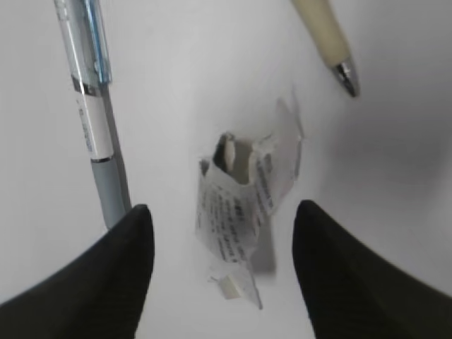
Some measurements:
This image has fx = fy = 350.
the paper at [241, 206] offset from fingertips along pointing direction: 0.6 cm
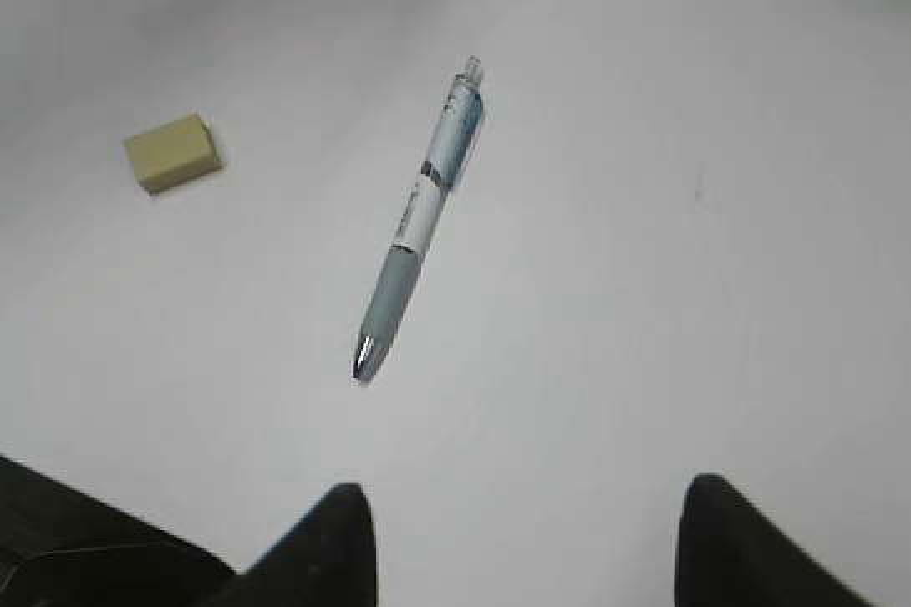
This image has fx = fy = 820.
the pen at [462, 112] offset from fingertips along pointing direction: 25.5 cm
